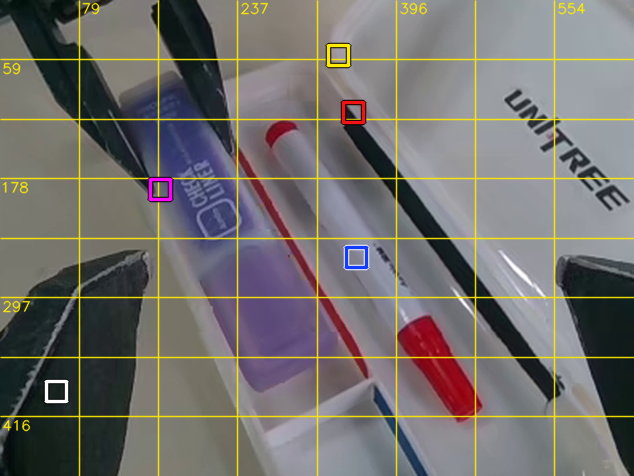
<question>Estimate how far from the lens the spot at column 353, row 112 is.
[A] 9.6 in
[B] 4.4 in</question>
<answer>[A] 9.6 in</answer>
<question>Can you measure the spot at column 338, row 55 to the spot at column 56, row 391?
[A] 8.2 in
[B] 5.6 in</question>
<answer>[A] 8.2 in</answer>
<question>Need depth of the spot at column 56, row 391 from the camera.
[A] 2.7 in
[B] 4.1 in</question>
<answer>[A] 2.7 in</answer>
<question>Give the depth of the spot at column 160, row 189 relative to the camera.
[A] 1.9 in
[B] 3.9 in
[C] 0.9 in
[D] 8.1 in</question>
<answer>[D] 8.1 in</answer>
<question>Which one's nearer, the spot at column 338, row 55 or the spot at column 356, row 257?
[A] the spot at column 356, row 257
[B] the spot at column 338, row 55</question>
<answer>[A] the spot at column 356, row 257</answer>
